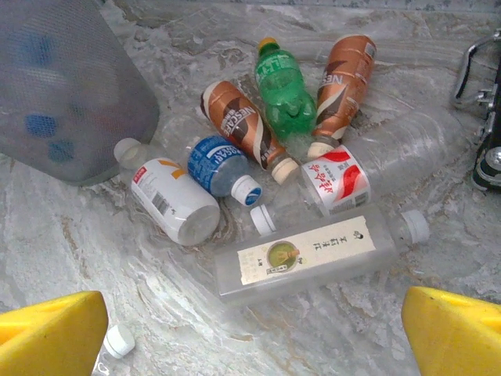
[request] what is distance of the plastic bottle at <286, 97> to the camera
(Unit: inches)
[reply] 14.5 in
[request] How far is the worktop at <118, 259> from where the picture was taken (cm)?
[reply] 39.8 cm
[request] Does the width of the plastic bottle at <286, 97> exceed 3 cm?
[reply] yes
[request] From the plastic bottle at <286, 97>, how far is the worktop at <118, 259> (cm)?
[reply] 29.8 cm
